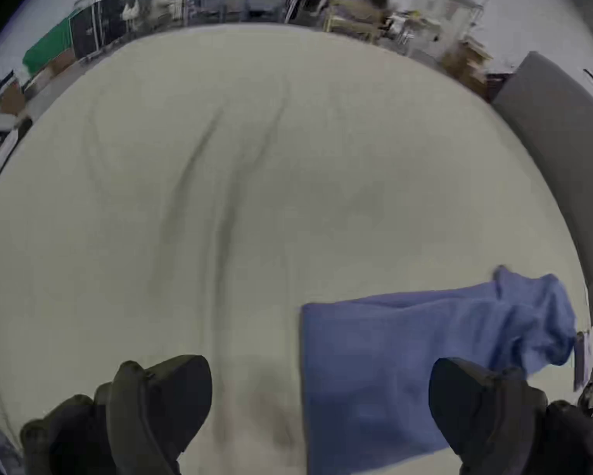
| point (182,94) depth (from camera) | 31.5 cm |
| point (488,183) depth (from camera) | 32.4 cm |
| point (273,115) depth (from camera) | 29.9 cm |
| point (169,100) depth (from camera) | 30.5 cm |
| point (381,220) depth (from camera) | 23.2 cm |
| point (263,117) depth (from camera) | 29.3 cm |
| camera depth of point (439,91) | 54.9 cm |
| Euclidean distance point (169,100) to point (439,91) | 79.4 cm |
